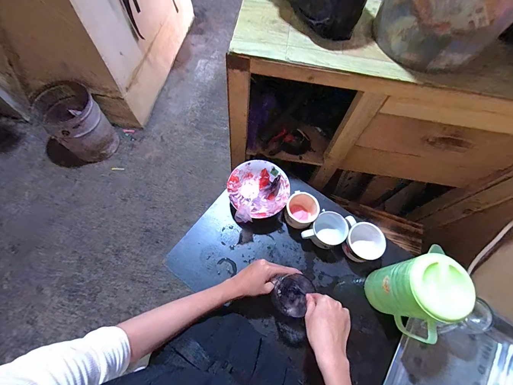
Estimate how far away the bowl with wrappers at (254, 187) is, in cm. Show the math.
Edges: (226, 190), (290, 190)
Physical span ~ 16.3 cm
Span in pixels = 290 - 226 = 64 px
Focal length ~ 260 px
Distance = focal length * physical span / span in pixels = 260 * 16.3 / 64 = 66.2 cm
